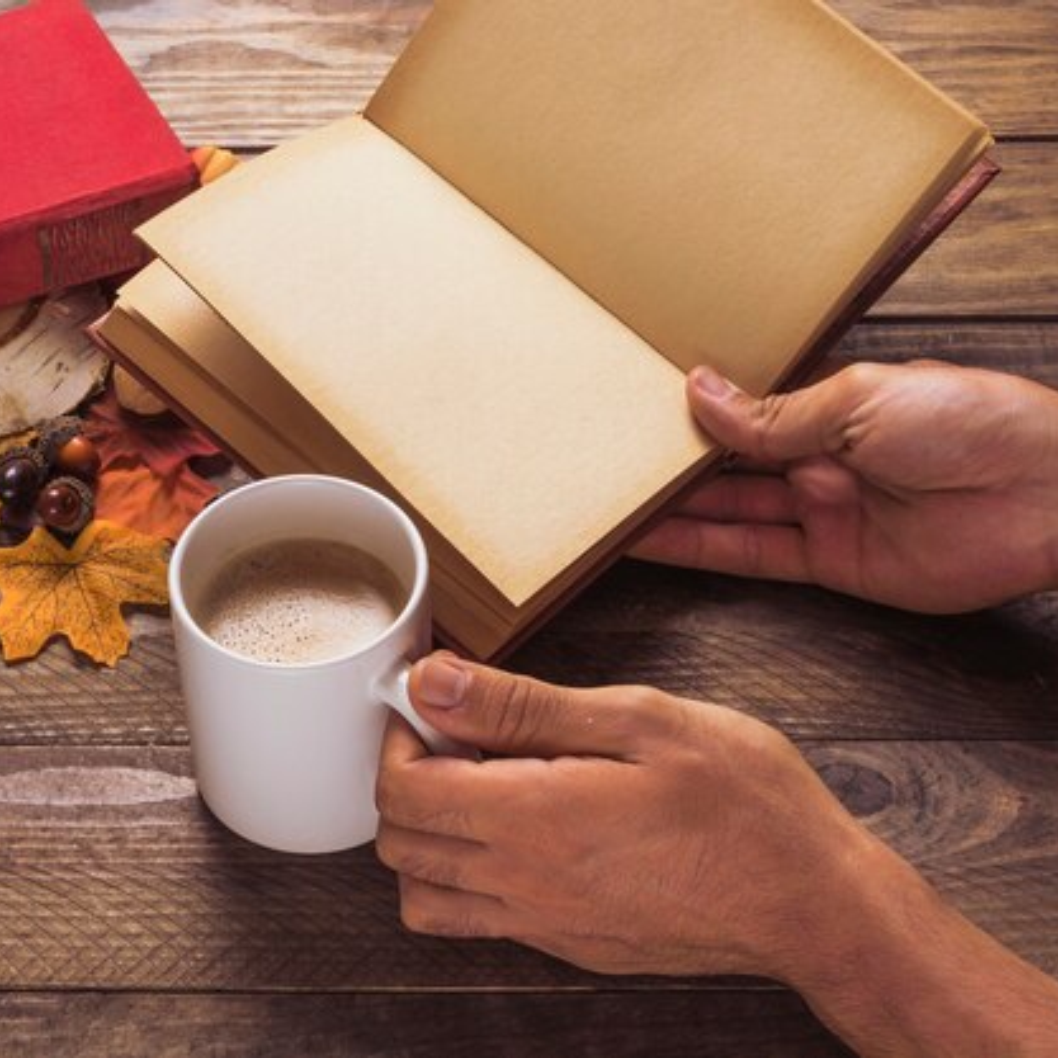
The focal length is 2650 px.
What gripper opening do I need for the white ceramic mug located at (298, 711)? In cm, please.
My estimate is 7 cm.
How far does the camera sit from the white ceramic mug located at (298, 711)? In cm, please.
Around 82 cm.
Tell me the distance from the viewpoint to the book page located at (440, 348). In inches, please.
The depth is 36 in.
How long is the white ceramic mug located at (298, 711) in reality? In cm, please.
It measures roughly 12 cm.
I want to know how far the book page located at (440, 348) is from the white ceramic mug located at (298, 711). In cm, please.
They're about 16 cm apart.
